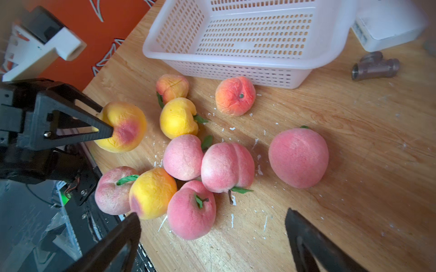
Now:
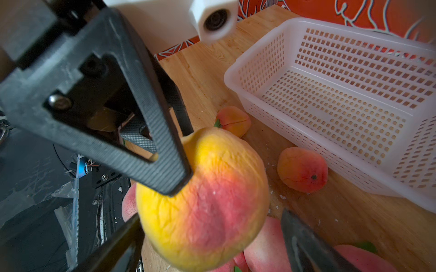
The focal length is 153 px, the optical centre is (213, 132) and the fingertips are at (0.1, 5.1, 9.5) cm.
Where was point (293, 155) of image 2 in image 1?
[220, 87]
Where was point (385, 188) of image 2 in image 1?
[301, 72]
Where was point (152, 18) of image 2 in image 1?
out of view
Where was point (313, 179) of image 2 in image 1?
[242, 98]
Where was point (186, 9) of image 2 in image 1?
out of view
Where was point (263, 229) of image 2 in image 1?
[206, 154]
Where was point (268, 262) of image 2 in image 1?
[213, 174]
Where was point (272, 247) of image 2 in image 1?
[213, 162]
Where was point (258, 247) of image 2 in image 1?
[205, 168]
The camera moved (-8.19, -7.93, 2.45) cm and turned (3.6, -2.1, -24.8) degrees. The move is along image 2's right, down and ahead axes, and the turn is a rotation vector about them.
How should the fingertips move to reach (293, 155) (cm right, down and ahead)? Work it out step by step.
Match in image 1: (220, 87)
Lens distortion: small
Corrected for the turn = (220, 87) rotated by (-3.6, 2.1, 24.8) degrees = (241, 105)
Disparity in x = 241 - 293 = -52 px
Pixels from centre = 241 - 213 = 28 px
Depth = (focal length * move right - pixels from centre * move ahead) / disparity = (153 * (-8.19) - 28 * 2.45) / (-52) = (-1253.07 - 68.6) / (-52) = -1321.67 / (-52) = 25.4 cm
Right of the camera ≈ 13.4 cm
Down from the camera ≈ 3.5 cm
From the fingertips = (right, down, depth) - fingertips = (13.4, 3.5, 25.4) - (0.1, 5.1, 9.5) = (13.3, -1.6, 15.9) cm
Would closing now pinch that exact spot? no
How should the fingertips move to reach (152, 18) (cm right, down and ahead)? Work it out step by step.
Match in image 1: out of view, so can't triangulate
Depth ≈ 8.1 cm
Right of the camera ≈ -3.2 cm
Down from the camera ≈ -5.7 cm
From the fingertips = (right, down, depth) - fingertips = (-3.2, -5.7, 8.1) - (0.1, 5.1, 9.5) = (-3.3, -10.8, -1.4) cm
Would closing now pinch that exact spot? no
